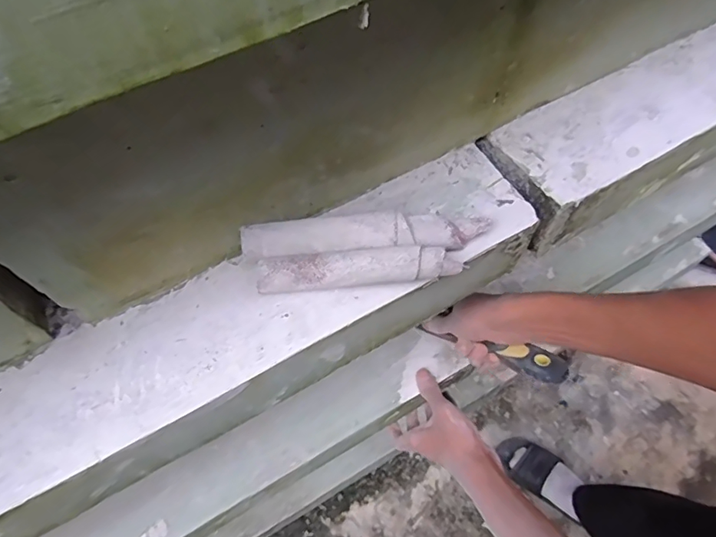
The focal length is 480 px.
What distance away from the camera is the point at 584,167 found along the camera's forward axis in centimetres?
36.5

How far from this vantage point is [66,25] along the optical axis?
108mm

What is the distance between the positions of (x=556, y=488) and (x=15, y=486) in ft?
3.88

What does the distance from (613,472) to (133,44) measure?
1439 mm

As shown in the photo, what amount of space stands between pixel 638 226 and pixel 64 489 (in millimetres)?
692

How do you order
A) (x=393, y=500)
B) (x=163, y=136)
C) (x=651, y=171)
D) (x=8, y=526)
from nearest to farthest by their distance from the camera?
1. (x=163, y=136)
2. (x=8, y=526)
3. (x=651, y=171)
4. (x=393, y=500)

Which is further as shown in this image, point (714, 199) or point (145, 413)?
point (714, 199)

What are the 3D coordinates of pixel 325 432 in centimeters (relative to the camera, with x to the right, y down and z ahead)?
(-3.7, 18.5, 54.7)

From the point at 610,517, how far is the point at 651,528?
0.464 feet

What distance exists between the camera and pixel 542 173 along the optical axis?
0.36 metres

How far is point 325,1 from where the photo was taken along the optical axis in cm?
13.6

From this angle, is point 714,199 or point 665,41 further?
point 714,199

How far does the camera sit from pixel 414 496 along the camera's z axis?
1217 mm

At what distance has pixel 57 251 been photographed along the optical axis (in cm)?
25.7

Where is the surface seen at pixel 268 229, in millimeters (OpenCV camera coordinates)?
(-58, -25, 310)

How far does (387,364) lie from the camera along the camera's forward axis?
0.59m

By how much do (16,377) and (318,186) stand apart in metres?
0.23

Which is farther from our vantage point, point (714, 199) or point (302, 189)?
point (714, 199)

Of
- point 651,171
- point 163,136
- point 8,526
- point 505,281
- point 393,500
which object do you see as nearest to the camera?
point 163,136

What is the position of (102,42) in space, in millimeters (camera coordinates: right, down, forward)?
(-61, -54, 115)

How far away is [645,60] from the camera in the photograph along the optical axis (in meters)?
0.42

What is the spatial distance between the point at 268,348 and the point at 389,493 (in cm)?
106.3

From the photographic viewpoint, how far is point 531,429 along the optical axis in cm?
129.2
